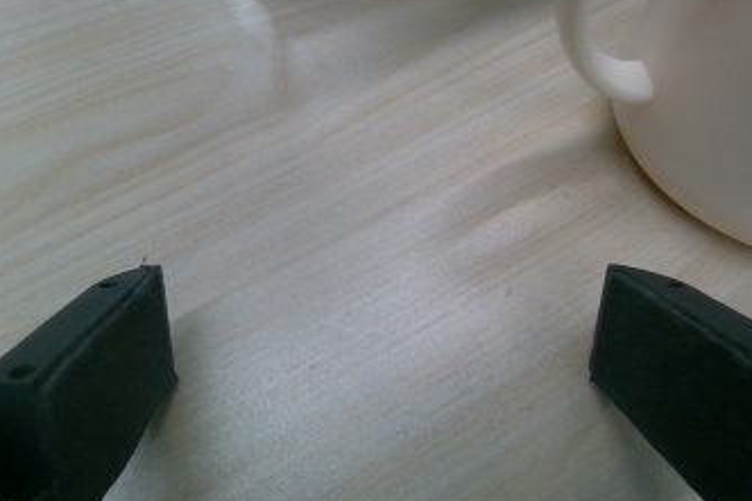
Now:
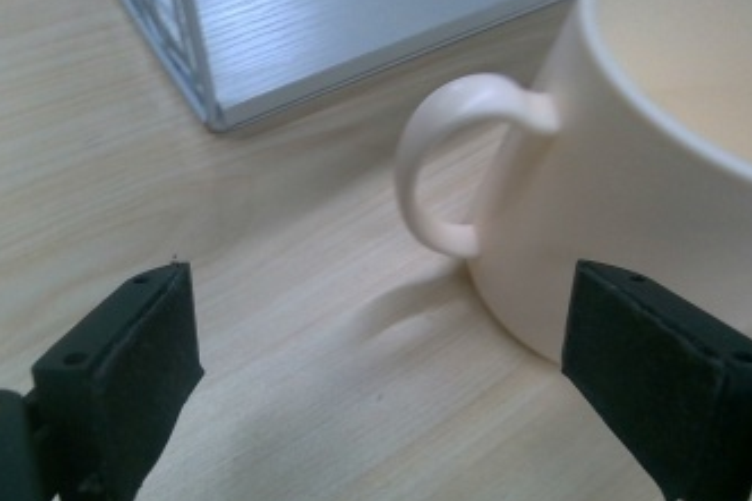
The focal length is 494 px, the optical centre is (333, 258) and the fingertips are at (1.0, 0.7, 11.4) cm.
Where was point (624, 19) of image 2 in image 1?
out of view
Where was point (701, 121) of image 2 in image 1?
out of view
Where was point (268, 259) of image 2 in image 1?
[347, 123]
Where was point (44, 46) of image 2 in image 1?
out of view
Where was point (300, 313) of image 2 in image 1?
[392, 187]
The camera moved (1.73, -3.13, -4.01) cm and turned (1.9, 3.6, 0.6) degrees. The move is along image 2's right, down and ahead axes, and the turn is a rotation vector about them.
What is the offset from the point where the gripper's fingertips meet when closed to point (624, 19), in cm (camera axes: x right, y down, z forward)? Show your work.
In image 1: out of view, so can't triangulate
Depth ≈ 13.3 cm
Right of the camera = (x - centre x) · depth / focal length = (624 - 333) · 13.3 / 494 = 7.8 cm
Down from the camera = (y - centre y) · depth / focal length = (19 - 258) · 13.3 / 494 = -6.4 cm
From the fingertips = (right, down, depth) - fingertips = (7.8, -6.4, 13.3) - (1.0, 0.7, 11.4) = (6.8, -7.1, 1.9) cm
If I closed now, would that point be between the fingertips? no
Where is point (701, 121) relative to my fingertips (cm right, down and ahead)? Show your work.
In image 1: out of view, so can't triangulate
Depth ≈ 15.0 cm
Right of the camera = (x - centre x) · depth / focal length = (701 - 333) · 15.0 / 494 = 11.2 cm
Down from the camera = (y - centre y) · depth / focal length = (121 - 258) · 15.0 / 494 = -4.2 cm
From the fingertips = (right, down, depth) - fingertips = (11.2, -4.2, 15.0) - (1.0, 0.7, 11.4) = (10.2, -4.9, 3.6) cm
If I closed now, would that point be between the fingertips? no
